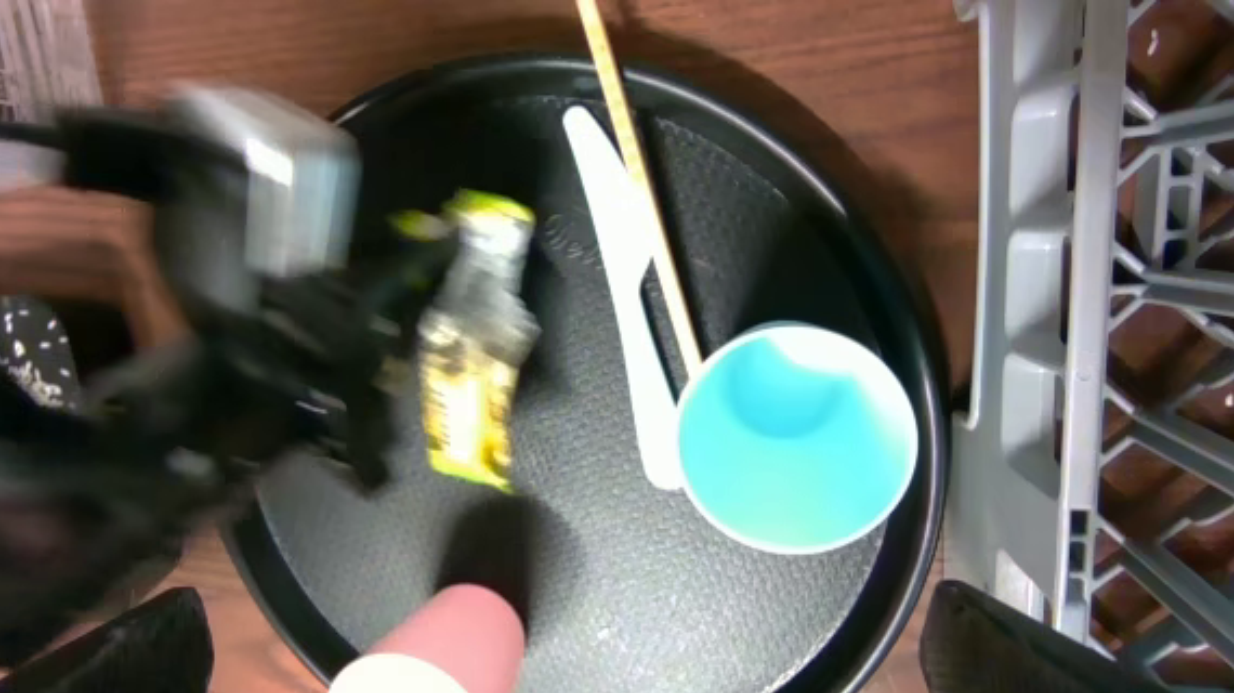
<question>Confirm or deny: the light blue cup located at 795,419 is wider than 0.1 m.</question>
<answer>No.</answer>
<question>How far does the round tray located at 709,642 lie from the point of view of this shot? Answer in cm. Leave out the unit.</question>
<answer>34</answer>
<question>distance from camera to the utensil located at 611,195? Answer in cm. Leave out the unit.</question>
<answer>30</answer>
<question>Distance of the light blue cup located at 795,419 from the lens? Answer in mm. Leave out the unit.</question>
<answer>295</answer>
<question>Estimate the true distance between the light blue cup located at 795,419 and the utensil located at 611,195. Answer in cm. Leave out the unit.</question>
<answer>12</answer>
